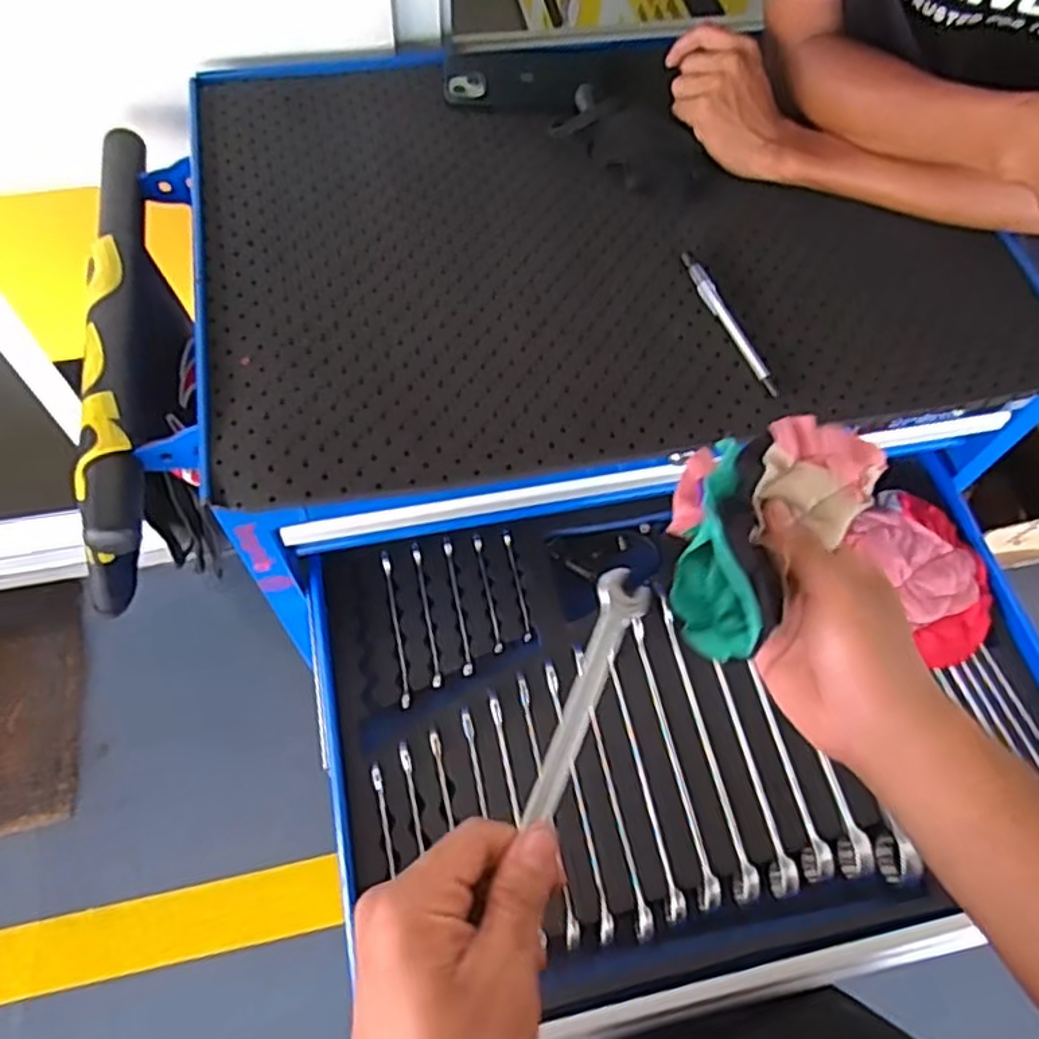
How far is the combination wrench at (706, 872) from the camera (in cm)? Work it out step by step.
Edges: (641, 620), (714, 908)
Real size parallel to the image plane ≈ 22.9 cm
Size in pixels = sqrt((714 - 641)^2 + (908 - 620)^2) = 297 px
Focal length ≈ 770 px
Distance from the camera = focal length * real size / size in pixels = 770 * 22.9 / 297 = 59.4 cm
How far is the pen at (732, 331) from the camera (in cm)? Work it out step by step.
Edges: (683, 251), (774, 397)
Real size parallel to the image plane ≈ 13.4 cm
Size in pixels = sqrt((774 - 683)^2 + (397 - 251)^2) = 172 px
Distance from the camera = focal length * real size / size in pixels = 770 * 13.4 / 172 = 60.0 cm
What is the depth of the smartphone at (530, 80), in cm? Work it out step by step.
Edges: (444, 79), (597, 79)
Real size parallel to the image plane ≈ 14.3 cm
Size in pixels = 597 - 444 = 153 px
Distance from the camera = focal length * real size / size in pixels = 770 * 14.3 / 153 = 72.0 cm
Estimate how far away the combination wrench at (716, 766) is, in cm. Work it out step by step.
Edges: (662, 604), (758, 896)
Real size parallel to the image plane ≈ 24.0 cm
Size in pixels = sqrt((758 - 662)^2 + (896 - 604)^2) = 307 px
Distance from the camera = focal length * real size / size in pixels = 770 * 24.0 / 307 = 60.2 cm
